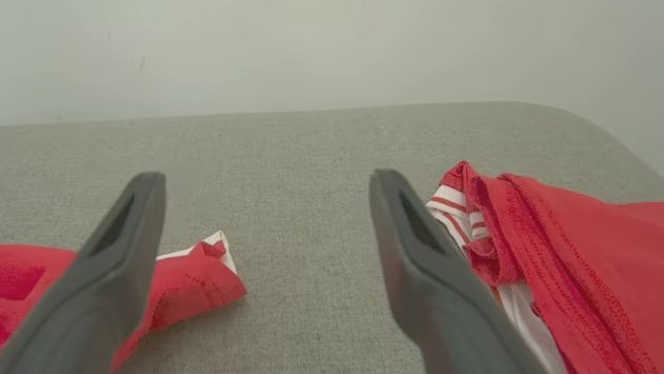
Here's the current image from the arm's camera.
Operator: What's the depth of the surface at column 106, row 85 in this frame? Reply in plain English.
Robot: The surface at column 106, row 85 appears at a camera distance of 0.584m.
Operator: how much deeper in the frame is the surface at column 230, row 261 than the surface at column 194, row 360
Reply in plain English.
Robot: Subtracting the depth of the surface at column 194, row 360 from that of the surface at column 230, row 261 gives 0.048m.
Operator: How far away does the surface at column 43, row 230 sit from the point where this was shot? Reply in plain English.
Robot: The distance between the lens and the surface at column 43, row 230 is 0.311m.
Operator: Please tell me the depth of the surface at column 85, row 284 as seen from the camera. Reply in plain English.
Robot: The image puts the surface at column 85, row 284 at a depth of 0.077m.
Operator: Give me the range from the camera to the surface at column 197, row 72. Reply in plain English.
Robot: From the viewpoint of this photo, the surface at column 197, row 72 is 0.588m away.
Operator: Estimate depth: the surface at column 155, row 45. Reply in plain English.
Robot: The z-distance from the camera to the surface at column 155, row 45 is 0.563m.
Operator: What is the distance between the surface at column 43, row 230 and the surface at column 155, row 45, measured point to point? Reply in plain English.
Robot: In the real scene, the surface at column 43, row 230 and the surface at column 155, row 45 are separated by 0.316m, point to point.
